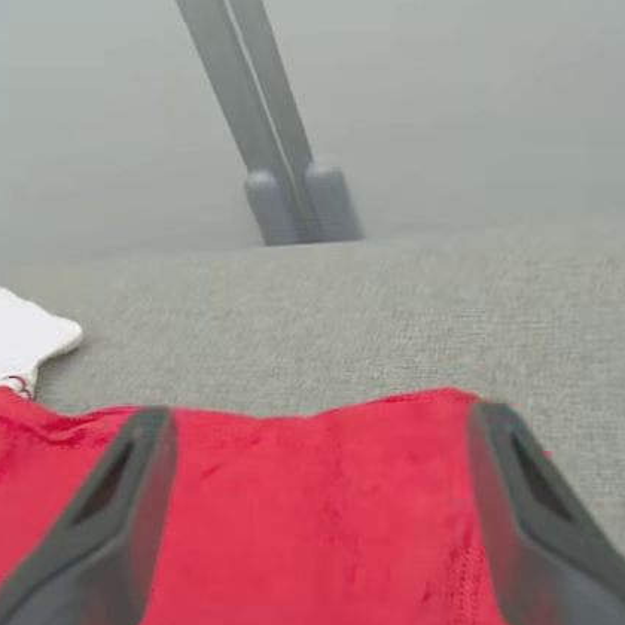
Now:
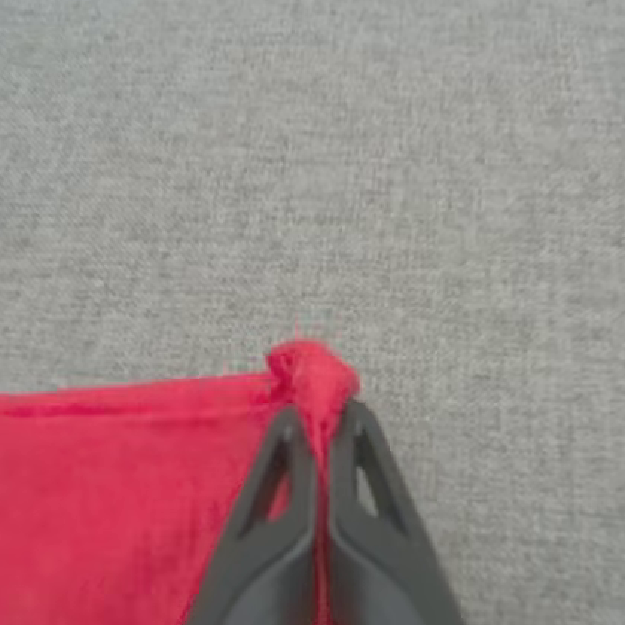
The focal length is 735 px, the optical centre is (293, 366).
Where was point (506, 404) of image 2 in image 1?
hidden
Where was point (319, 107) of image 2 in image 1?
hidden
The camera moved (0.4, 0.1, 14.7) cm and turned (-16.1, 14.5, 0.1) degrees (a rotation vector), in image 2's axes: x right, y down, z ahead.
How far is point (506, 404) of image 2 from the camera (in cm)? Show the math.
In image 1: hidden, so can't triangulate
Depth by eye ≈ 12.1 cm
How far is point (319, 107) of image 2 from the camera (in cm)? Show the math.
In image 1: hidden, so can't triangulate
Depth by eye ≈ 15.5 cm
